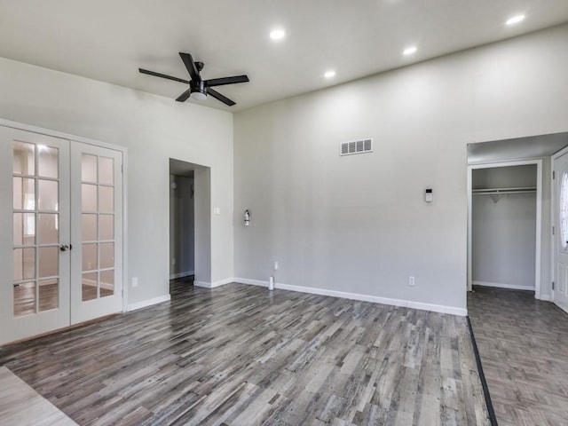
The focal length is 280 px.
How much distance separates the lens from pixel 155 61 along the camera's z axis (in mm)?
3625

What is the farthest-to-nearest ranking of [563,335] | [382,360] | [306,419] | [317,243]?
[317,243] > [563,335] > [382,360] > [306,419]

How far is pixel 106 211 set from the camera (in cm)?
391

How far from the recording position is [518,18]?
316 centimetres

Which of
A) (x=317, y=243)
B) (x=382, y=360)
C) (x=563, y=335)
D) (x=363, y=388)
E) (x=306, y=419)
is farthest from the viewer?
(x=317, y=243)

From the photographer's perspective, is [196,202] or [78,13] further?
[196,202]

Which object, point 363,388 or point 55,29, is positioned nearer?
point 363,388

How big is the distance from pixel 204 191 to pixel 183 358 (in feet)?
11.4

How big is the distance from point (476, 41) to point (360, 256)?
3360mm

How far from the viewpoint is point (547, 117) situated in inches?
135

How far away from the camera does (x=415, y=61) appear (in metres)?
4.10

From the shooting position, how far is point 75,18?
8.93 ft

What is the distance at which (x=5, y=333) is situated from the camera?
301 cm

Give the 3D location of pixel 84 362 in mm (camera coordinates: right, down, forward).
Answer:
(-1908, 1432, 2652)

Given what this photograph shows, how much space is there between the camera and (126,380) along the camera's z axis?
236 cm

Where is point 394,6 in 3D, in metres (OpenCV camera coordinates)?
(1.16, -2.16, 2.90)

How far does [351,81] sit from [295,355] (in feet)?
14.0

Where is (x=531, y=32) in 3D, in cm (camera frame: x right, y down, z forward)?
(310, -226, 347)

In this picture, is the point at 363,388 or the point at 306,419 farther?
the point at 363,388

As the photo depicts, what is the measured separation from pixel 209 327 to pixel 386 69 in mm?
4543

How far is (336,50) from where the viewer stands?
370cm

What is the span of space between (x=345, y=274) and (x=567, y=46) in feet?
13.5

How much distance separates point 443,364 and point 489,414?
0.67m
